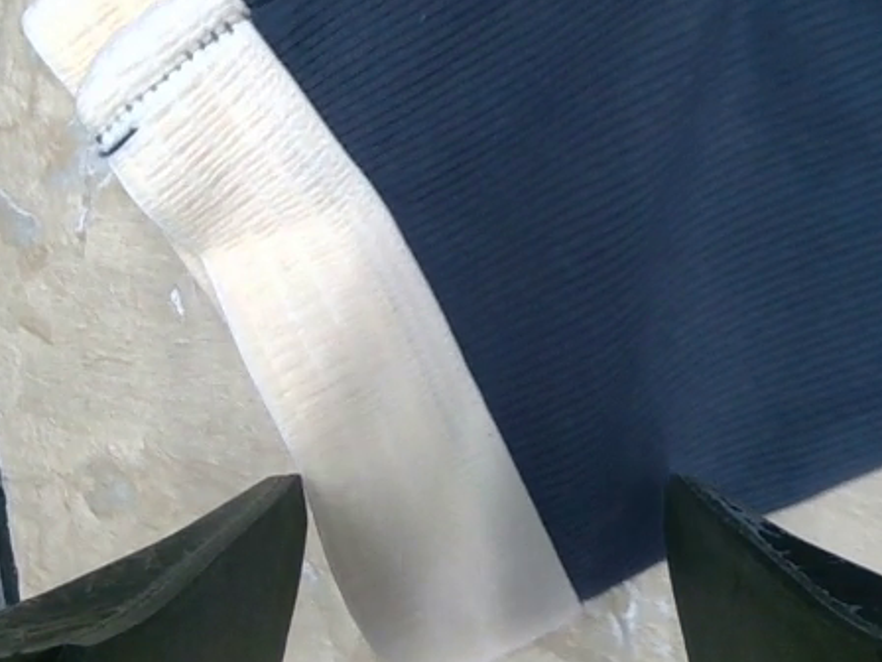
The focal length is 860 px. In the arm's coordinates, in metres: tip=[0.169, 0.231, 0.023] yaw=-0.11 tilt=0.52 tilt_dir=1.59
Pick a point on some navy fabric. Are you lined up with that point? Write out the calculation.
Navy fabric: at (808, 85)
Spot straight below the gripper: (483, 482)
Gap right in the picture ≈ 0.052 m
Gap up in the picture ≈ 0.067 m
Picture right, in the arm's axes = (cos(yaw), sin(yaw)) = (cos(-0.11), sin(-0.11)) = (0.994, -0.110)
Picture up, in the arm's axes = (-sin(yaw), cos(yaw)) = (0.110, 0.994)
Move = gap right × picture right + gap up × picture up = 0.052 × (0.994, -0.110) + 0.067 × (0.110, 0.994) = (0.059, 0.061) m
Target = tip + move = (0.169, 0.231) + (0.059, 0.061) = (0.228, 0.292) m
Distance to move = √(0.059² + 0.061²) = 0.085 m
Lined up (within 0.02 m)? 0.085 ≥ 0.02, so no
